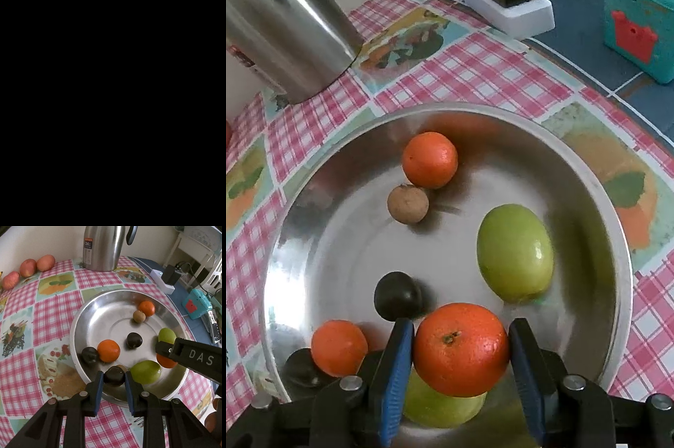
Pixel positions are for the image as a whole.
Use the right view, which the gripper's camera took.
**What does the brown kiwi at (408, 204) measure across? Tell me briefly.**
I'd put it at 3 cm.

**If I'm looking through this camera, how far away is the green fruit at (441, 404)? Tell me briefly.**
The depth is 13 cm.

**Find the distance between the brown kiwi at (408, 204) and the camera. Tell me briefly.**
The brown kiwi at (408, 204) sits about 18 cm away.

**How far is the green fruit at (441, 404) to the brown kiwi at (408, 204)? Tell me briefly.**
About 11 cm apart.

